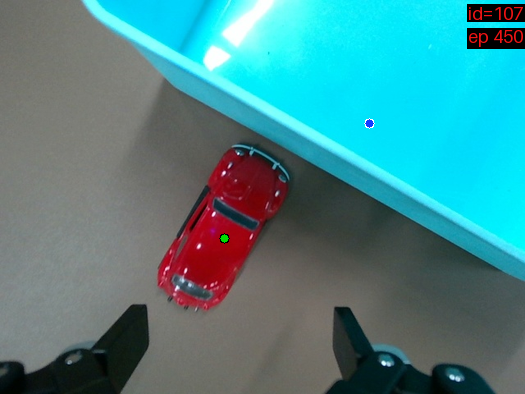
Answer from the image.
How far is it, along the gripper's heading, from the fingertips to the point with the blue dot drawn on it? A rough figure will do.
7 centimeters

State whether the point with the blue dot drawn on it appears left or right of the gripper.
right

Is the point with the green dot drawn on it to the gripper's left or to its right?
left

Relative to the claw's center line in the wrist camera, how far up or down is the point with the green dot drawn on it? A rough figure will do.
up: 3 centimeters

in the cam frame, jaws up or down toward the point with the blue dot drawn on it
up

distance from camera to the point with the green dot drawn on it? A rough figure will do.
19 centimeters

